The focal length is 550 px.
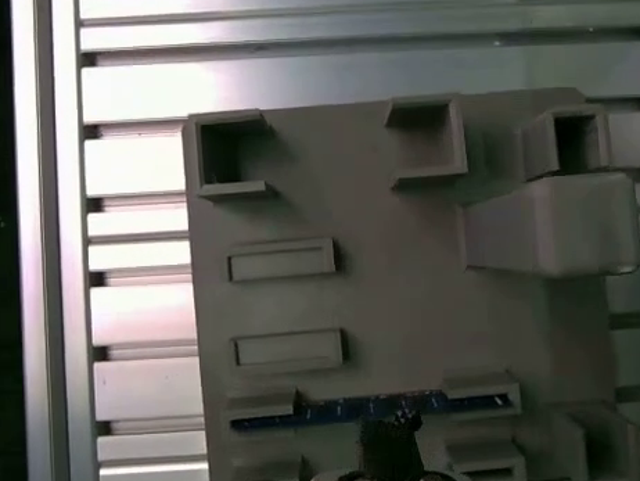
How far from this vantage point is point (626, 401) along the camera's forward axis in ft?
0.95

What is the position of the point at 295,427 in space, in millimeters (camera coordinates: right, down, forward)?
(-11, 89, 265)

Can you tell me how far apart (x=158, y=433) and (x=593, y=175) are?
0.827 ft

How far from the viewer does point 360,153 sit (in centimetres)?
28.8

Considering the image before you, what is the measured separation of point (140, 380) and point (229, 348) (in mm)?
58

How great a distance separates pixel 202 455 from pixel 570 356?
202 millimetres

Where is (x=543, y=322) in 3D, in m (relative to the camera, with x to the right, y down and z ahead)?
(0.118, 0.043, 0.284)

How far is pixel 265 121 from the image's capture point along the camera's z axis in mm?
266

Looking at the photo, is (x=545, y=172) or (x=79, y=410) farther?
(x=79, y=410)

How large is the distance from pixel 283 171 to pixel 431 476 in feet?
0.64

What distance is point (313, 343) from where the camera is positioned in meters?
0.28

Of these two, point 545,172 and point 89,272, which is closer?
point 545,172

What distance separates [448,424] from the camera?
286 millimetres

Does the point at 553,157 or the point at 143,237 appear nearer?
the point at 553,157

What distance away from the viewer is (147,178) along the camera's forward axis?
30.0cm

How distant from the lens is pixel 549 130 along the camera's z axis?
0.25m

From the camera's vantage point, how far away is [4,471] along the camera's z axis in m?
1.12
